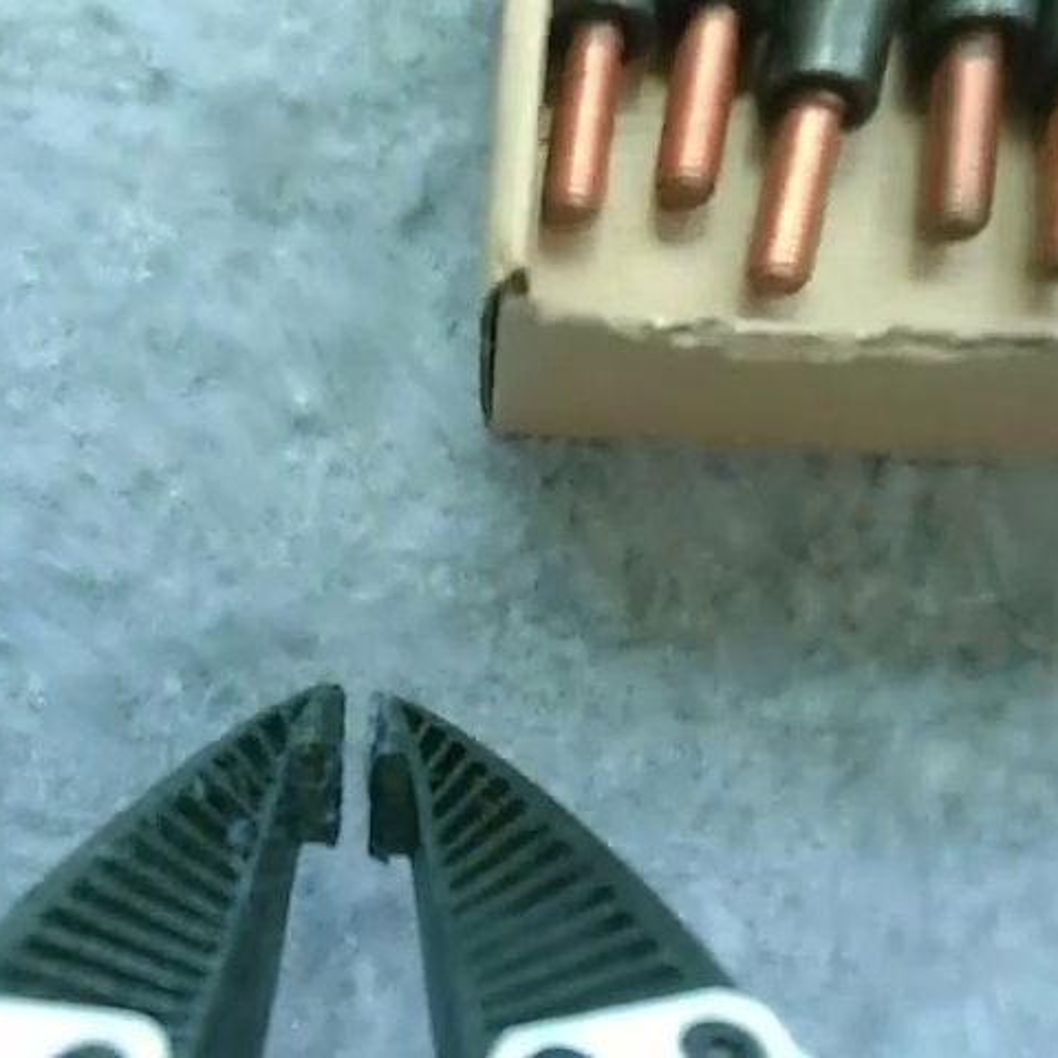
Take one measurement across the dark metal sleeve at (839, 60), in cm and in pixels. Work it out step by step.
Physical span ≈ 1.7 cm
Edge pixels: (768, 54), (884, 64)
Span in pixels = sqrt((884 - 768)^2 + (64 - 54)^2) = 116 px
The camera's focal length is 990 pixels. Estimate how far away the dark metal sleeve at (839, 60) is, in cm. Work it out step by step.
Depth = focal length * physical span / span in pixels = 990 * 1.7 / 116 = 14.5 cm
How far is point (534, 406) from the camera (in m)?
0.136
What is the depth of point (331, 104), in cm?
16.7
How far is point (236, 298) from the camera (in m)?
0.160
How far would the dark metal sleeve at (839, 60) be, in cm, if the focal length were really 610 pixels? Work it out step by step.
Depth = focal length * physical span / span in pixels = 610 * 1.7 / 116 = 8.9 cm
